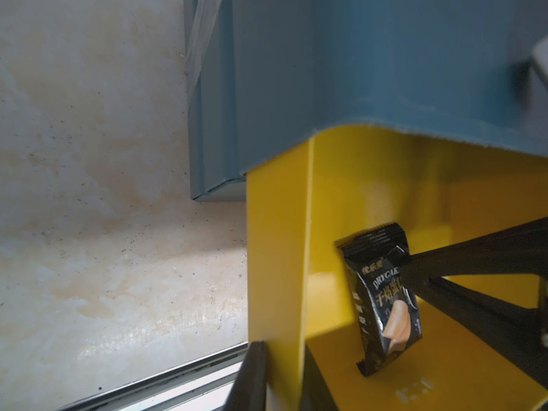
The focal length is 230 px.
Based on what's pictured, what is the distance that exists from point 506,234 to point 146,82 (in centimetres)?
29.0

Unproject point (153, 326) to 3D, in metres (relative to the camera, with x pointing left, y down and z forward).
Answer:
(0.121, 0.114, 0.223)

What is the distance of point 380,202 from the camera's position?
0.157 m

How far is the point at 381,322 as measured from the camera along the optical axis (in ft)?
0.442

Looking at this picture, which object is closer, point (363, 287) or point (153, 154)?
point (363, 287)

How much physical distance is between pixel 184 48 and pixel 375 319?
0.289 m

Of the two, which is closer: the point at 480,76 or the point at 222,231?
the point at 480,76

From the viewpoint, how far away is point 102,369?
0.203 metres

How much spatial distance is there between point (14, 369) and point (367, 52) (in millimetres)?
302

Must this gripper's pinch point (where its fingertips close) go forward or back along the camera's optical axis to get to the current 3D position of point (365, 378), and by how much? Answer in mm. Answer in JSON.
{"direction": "forward", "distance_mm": 46}

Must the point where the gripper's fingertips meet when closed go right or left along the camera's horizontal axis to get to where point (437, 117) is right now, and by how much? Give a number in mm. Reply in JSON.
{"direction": "right", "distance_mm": 39}

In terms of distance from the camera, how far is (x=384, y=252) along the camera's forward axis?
140 millimetres

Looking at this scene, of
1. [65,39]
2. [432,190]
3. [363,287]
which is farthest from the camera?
[65,39]

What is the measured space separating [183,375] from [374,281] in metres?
0.223

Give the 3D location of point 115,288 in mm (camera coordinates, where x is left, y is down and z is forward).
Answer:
(149, 73, 210)

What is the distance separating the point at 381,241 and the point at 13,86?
0.984ft

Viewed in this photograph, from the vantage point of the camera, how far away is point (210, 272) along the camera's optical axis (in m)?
0.252

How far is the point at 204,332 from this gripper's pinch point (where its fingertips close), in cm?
18.7

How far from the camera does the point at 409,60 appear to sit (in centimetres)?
5.0

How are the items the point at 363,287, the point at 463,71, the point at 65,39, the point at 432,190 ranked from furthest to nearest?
1. the point at 65,39
2. the point at 432,190
3. the point at 363,287
4. the point at 463,71

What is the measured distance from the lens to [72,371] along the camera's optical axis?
193 mm

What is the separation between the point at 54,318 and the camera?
188 millimetres

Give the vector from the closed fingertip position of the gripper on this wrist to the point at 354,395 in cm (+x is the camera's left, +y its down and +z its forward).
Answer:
(-4.9, 5.0, 3.8)

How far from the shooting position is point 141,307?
8.63 inches

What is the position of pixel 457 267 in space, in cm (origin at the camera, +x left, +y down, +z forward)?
(-9.0, 2.9, 11.4)

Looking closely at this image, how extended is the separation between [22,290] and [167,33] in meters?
0.257

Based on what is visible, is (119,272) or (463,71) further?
(119,272)
